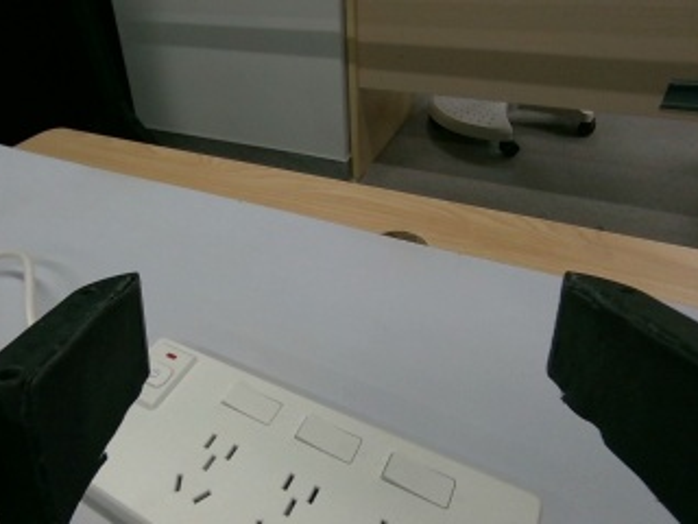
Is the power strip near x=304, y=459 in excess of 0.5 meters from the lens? nope
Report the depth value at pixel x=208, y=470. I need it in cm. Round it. 21 centimeters, roughly.
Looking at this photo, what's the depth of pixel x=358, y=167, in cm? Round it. 163 centimeters from the camera.
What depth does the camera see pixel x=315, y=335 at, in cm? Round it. Somewhere near 31 centimeters.
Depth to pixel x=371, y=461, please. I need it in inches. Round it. Looks like 8 inches.
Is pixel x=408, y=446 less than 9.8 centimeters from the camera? nope
